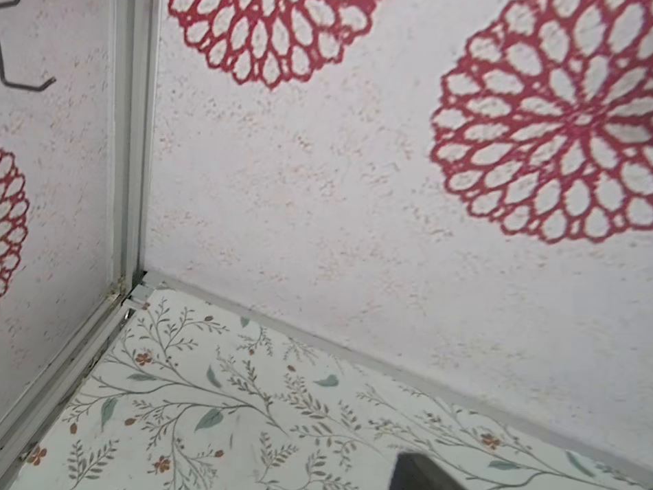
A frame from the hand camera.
Seen from the camera, of pixel (588, 291) and pixel (84, 141) the further one is pixel (588, 291).
A string stretched from pixel (549, 250) to pixel (121, 222) would measure 43 centimetres.
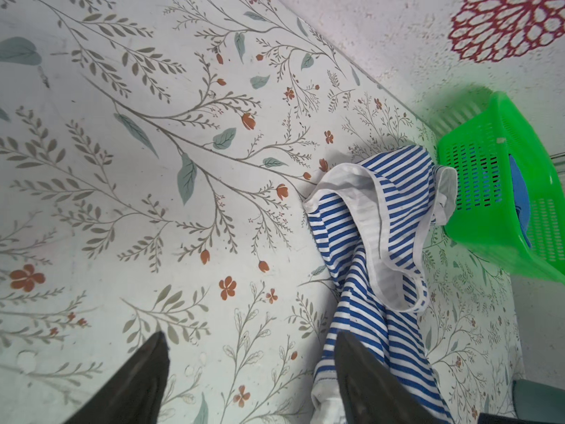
Seen from the camera, of pixel (138, 387) and pixel (485, 70) the further one is pixel (485, 70).
A string stretched from pixel (385, 111) to pixel (108, 179) would measure 40 centimetres.
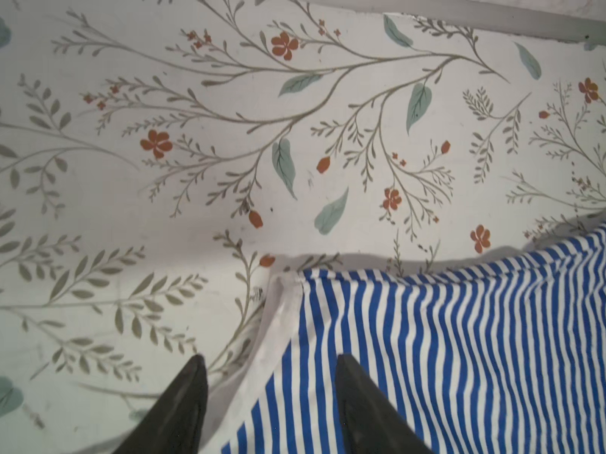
Seen from the camera, of pixel (10, 158) and pixel (411, 395) the further one is pixel (411, 395).
A string stretched from pixel (286, 151) to pixel (186, 131) would measure 6 centimetres.
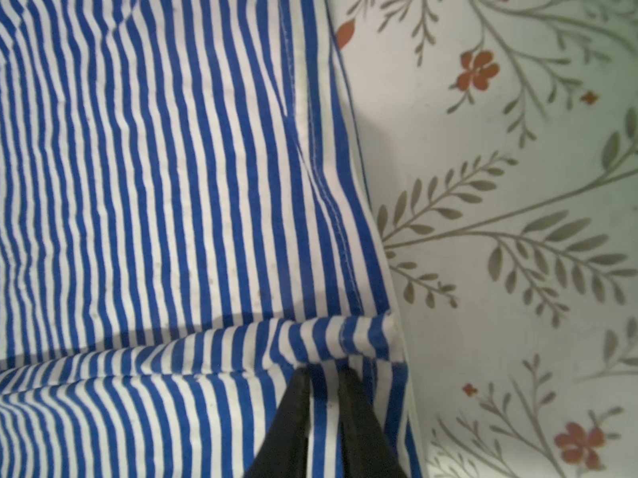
A string stretched from pixel (213, 299) to pixel (280, 241) would measure 4 centimetres.
